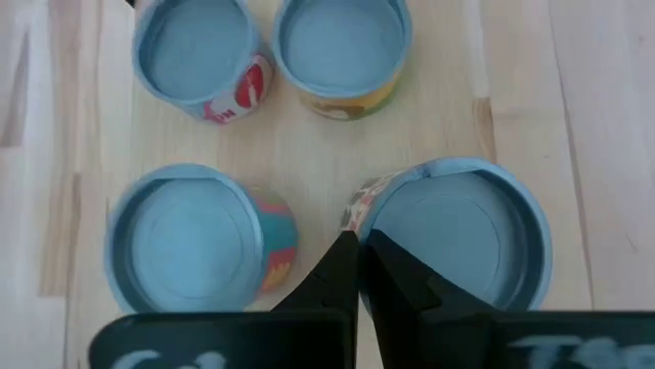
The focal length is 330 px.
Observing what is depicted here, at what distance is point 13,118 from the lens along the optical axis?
26.6 centimetres

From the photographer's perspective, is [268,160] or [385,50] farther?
[268,160]

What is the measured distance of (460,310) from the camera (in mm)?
58

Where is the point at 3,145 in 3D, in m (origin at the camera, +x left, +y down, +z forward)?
(0.264, -0.035, 0.265)

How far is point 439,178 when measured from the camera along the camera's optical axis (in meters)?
0.115

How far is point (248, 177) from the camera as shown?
8.90 inches

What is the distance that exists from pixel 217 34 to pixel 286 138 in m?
0.077

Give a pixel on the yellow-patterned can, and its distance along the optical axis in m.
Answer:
[353,62], 0.160 m

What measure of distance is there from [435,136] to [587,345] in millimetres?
191

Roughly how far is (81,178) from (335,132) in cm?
19.8

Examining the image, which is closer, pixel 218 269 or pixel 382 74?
pixel 218 269

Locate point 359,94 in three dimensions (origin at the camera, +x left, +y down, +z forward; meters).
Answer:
(-0.013, -0.043, 0.152)

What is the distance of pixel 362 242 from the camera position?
0.322 ft

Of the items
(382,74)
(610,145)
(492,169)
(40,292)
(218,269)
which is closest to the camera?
(492,169)

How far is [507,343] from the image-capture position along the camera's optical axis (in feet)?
0.118

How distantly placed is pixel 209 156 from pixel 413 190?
0.168m

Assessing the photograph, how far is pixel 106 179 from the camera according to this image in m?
0.247

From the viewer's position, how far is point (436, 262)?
0.114 meters
